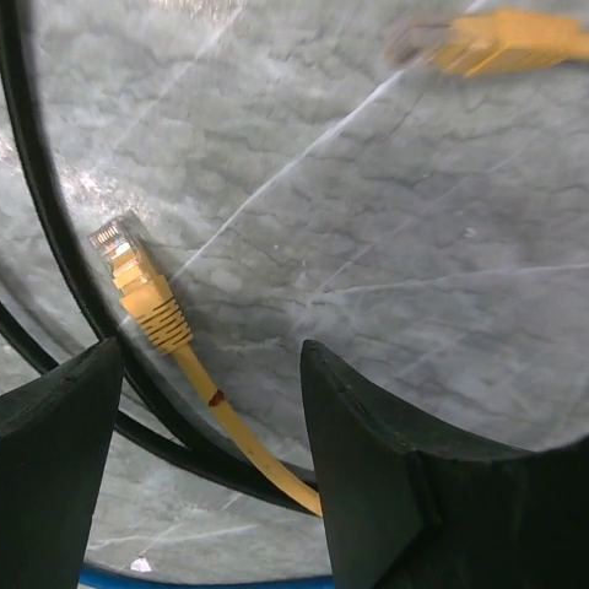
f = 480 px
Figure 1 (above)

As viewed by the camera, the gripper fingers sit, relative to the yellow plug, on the left.
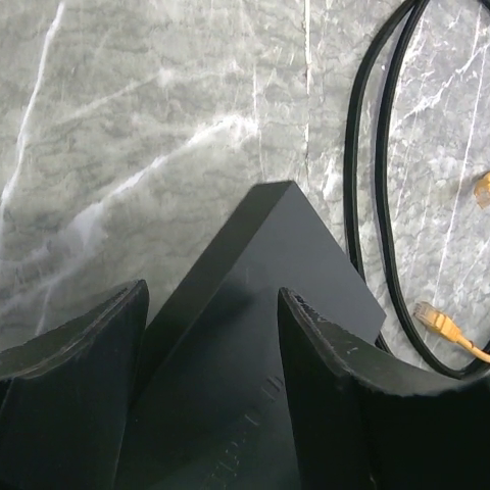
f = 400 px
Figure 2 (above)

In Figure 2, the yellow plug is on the right.
